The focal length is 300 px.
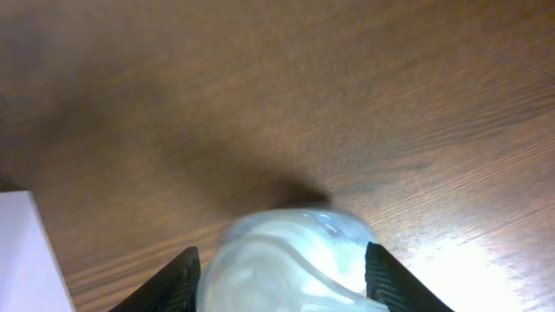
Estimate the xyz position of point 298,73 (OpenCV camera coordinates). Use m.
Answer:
(0.019, -0.074, 0.263)

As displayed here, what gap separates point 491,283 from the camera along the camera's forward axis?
260 millimetres

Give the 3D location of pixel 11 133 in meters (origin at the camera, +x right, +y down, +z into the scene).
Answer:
(-0.236, -0.020, 0.254)

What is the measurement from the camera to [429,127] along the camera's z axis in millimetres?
263

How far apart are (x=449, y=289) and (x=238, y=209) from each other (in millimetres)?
198

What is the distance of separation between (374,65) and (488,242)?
186 millimetres

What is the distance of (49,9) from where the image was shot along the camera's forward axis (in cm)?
25.9

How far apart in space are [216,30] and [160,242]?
0.194 m

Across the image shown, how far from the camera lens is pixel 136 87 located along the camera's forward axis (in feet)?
0.848

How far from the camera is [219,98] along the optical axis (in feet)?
0.853

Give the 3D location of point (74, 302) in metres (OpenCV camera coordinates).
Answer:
(-0.176, 0.127, 0.249)

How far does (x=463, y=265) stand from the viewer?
0.259 meters

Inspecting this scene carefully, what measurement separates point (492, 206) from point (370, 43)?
181 millimetres

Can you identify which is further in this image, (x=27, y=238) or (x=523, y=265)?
(x=523, y=265)

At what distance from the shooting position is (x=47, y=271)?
0.242m

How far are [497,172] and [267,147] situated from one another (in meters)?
0.205

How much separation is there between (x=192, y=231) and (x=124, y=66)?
6.26 inches

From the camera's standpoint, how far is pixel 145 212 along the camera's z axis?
0.254 metres

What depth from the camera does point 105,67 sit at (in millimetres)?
258
